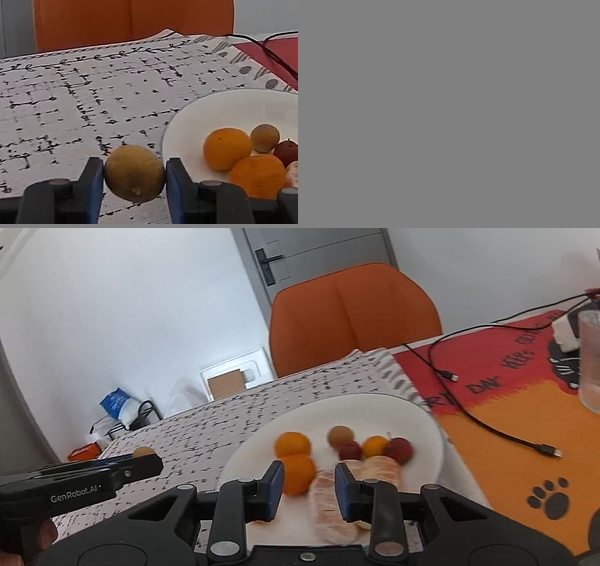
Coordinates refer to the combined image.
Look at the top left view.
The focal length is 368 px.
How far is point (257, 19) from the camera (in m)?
1.165
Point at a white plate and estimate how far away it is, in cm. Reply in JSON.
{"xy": [279, 106], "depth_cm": 33.8}
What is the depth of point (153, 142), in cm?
32.8
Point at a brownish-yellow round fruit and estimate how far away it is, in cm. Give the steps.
Position in the image: (132, 173)
Edge pixels: (134, 145), (134, 203)
Apparent size = 203 - 145 = 58 px
Real size ≈ 2.4 cm
Distance from the camera = focal length · real size / apparent size = 368 · 2.4 / 58 = 15.2 cm
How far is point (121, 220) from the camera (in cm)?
24.7
